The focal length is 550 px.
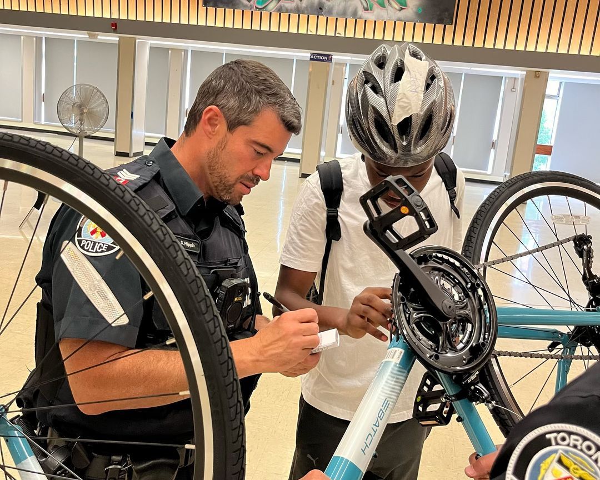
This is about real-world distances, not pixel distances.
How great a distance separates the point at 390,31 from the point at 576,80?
6.05m

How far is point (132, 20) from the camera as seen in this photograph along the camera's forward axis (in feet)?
35.2

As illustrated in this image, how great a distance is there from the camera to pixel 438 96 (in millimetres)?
1216

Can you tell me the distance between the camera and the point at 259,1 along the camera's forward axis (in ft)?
32.9

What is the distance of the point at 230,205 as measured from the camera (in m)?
1.34

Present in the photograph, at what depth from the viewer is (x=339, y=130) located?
14.7 meters

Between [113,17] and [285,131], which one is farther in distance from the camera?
[113,17]

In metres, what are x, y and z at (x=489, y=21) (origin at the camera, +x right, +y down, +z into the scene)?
(3.41, -3.94, 9.99)

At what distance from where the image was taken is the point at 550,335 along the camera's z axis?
4.40ft

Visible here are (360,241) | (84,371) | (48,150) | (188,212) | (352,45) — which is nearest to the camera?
(48,150)

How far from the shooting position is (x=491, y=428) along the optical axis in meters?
2.73

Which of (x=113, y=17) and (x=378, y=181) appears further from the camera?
(x=113, y=17)

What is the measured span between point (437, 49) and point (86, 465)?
995cm

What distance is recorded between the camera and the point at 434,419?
0.88m

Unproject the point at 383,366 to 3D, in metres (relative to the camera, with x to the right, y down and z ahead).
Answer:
(0.13, 0.19, 0.84)

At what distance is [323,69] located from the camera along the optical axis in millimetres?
11398

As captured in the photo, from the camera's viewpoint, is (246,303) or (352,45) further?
(352,45)

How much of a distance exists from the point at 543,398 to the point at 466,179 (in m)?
11.3

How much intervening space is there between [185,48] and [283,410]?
1356 centimetres

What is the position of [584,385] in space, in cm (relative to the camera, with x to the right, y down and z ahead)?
(21, 11, 41)

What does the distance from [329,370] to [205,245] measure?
0.50 meters

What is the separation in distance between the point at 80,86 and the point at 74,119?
1.42 ft

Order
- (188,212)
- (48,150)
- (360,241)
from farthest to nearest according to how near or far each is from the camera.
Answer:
(360,241) > (188,212) > (48,150)
